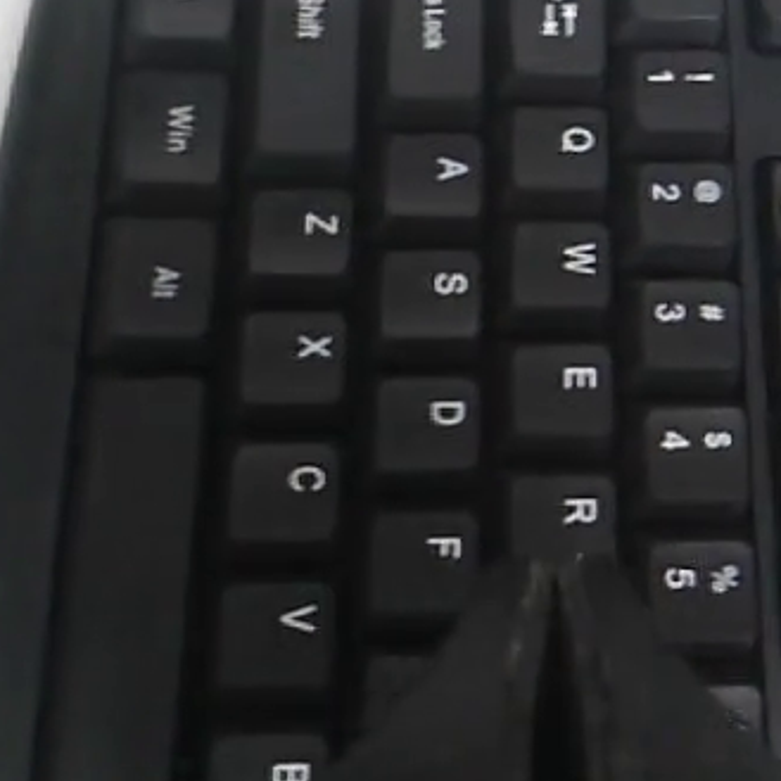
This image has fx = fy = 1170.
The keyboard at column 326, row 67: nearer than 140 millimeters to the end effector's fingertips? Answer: yep
